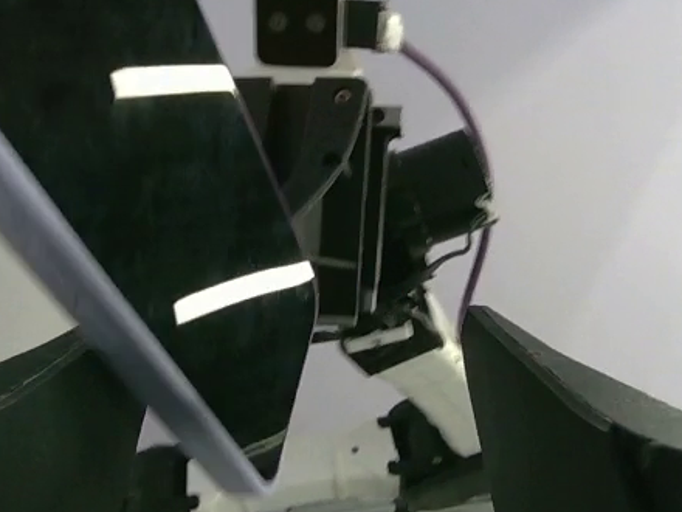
(1) Between the point at (661,413) and the point at (405,191), which is further from where the shot was taken?
Solution: the point at (405,191)
(2) What's the spatial distance between the point at (611,67) and the point at (485,128)? Roughly is fine.
Solution: 21cm
(3) State how much farther from the camera the point at (485,128) is than the point at (481,404). Roughly is fine.
Solution: 73cm
(4) Does the point at (81,134) sit beyond the 3.6cm mark from the camera? (yes/no)
Solution: yes
(5) When you look at this picture and think about how far things are from the camera, which would you say is nearer, the point at (611,67) or the point at (363,98)?
Solution: the point at (363,98)
